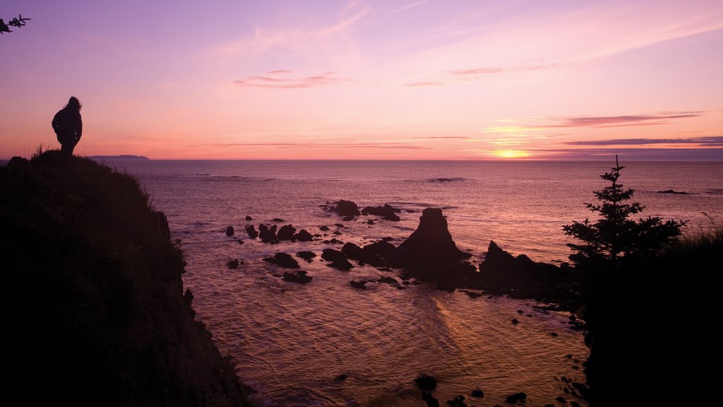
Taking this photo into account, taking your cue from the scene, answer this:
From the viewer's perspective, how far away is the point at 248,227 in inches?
2160

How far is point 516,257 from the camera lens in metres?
37.2

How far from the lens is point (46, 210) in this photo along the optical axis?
10.2 m

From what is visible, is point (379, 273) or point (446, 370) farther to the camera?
point (379, 273)

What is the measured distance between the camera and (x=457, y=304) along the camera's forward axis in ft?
93.2

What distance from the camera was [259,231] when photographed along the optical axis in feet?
179

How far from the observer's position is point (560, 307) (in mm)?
27125

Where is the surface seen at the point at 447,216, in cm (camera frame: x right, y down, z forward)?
(1596, 241, 7444)

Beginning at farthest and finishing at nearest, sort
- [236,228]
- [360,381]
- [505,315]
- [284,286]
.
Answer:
[236,228], [284,286], [505,315], [360,381]

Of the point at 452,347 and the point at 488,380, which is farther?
the point at 452,347

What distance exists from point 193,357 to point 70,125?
1045 centimetres

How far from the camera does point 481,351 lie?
68.3 ft

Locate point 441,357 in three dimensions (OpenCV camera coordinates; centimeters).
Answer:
(398, 766, 2003)

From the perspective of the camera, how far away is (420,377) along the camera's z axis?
17875mm

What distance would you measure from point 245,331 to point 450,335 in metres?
11.5

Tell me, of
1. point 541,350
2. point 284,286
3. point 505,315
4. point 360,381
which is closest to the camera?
point 360,381

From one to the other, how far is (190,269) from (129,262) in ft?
84.2

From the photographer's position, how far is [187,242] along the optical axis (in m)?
46.2

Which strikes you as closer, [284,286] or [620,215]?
[620,215]

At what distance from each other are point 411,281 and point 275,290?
1108 cm

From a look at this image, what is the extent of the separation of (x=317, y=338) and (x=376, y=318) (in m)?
4.66

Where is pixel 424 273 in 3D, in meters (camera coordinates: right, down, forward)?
(5.56, 6.19, 35.53)

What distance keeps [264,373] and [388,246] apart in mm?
27205
